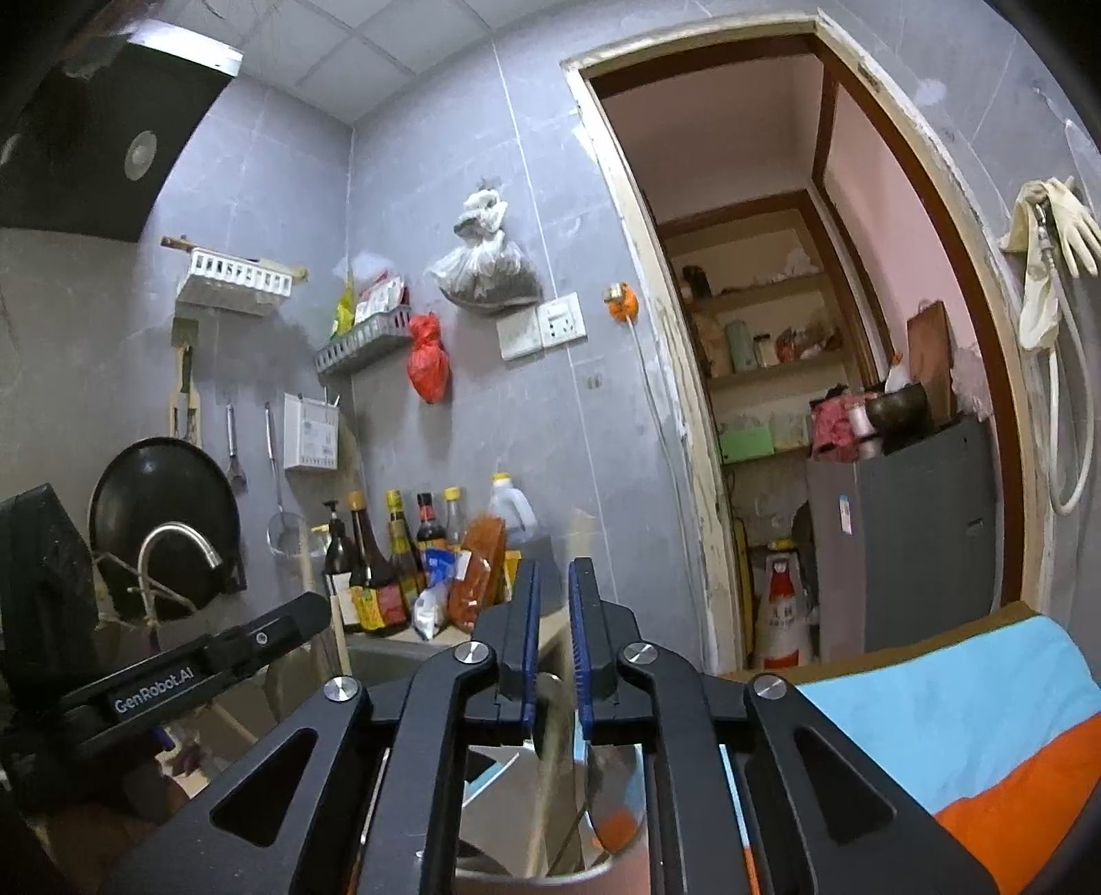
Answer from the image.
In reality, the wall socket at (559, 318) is 0.081 metres wide.
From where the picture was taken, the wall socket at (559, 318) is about 0.738 metres away.
